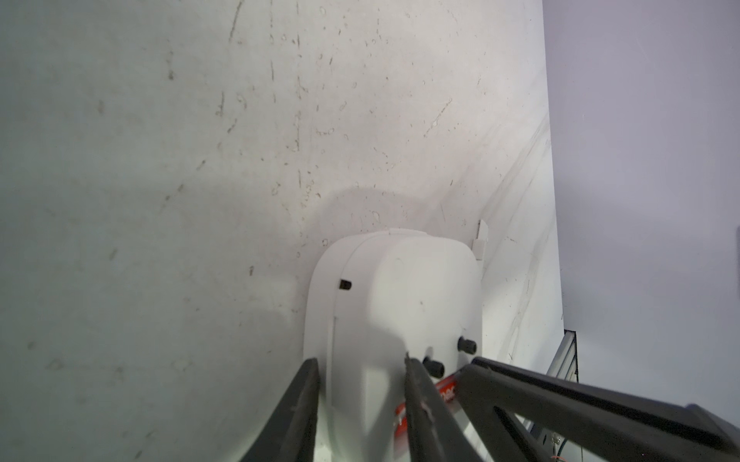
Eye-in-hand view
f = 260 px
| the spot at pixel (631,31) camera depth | 0.397 m. |
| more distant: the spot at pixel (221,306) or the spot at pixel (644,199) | The spot at pixel (644,199). |
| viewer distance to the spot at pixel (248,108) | 0.099 m. |
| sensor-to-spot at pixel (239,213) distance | 0.096 m. |
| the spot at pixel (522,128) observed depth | 0.328 m. |
